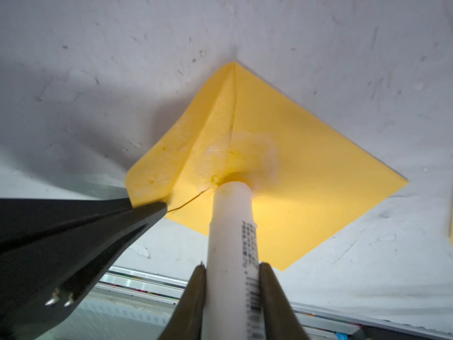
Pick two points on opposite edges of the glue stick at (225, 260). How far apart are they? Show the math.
Actual size: about 2.2 cm
Opposite edges: (207, 261), (258, 260)
Size in the image = sqrt((258 - 207)^2 + (261 - 260)^2) = 51 px
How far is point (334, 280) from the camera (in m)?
0.165
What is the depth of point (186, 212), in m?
0.137
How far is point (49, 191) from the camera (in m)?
0.144
